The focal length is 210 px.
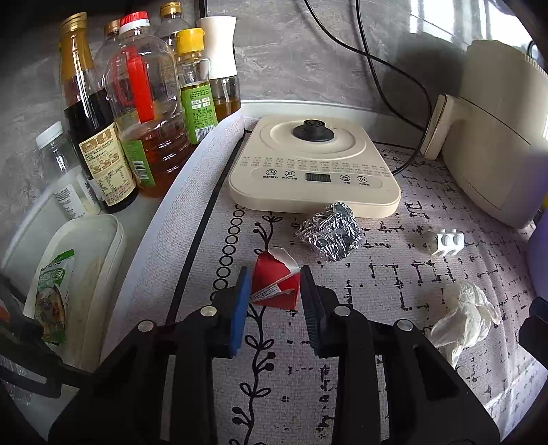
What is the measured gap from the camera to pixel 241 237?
0.181 m

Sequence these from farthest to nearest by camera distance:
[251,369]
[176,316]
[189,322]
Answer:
[176,316] → [251,369] → [189,322]

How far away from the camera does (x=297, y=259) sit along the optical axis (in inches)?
6.45

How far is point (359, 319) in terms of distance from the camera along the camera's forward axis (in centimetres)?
7.0

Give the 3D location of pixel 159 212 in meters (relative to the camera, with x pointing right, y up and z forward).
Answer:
(-0.091, 0.006, 0.151)

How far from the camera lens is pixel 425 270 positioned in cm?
14.7

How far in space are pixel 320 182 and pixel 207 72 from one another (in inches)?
8.06

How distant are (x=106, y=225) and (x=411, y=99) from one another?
49.4 centimetres

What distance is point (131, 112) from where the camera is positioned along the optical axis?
155 mm

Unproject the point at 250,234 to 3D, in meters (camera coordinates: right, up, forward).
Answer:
(-0.020, -0.013, 0.183)

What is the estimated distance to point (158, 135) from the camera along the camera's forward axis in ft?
0.591

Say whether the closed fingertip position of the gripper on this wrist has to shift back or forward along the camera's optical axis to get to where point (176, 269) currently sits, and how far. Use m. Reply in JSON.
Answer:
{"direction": "forward", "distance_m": 0.024}

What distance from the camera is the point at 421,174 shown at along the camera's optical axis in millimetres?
257

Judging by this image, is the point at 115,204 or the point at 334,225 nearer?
the point at 334,225

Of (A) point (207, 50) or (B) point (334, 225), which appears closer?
(B) point (334, 225)

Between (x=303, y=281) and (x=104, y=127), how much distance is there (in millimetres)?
238

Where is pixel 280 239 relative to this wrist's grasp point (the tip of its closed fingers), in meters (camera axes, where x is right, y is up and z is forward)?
(0.006, 0.018, 0.048)

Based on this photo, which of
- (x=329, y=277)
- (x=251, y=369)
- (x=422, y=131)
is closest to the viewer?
(x=251, y=369)

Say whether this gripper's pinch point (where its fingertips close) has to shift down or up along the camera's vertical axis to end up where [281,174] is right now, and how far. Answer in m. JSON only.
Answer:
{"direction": "up", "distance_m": 0.078}

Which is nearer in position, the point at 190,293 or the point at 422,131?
the point at 190,293

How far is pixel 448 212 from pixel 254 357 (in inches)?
10.46

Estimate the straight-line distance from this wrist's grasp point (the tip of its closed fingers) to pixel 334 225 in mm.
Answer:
53

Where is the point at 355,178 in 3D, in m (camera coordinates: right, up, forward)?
(0.080, 0.040, 0.193)

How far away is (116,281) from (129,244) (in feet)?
0.140

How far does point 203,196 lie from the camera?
0.214 metres

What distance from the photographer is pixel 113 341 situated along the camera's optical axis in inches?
3.17

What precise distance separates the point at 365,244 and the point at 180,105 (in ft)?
0.775
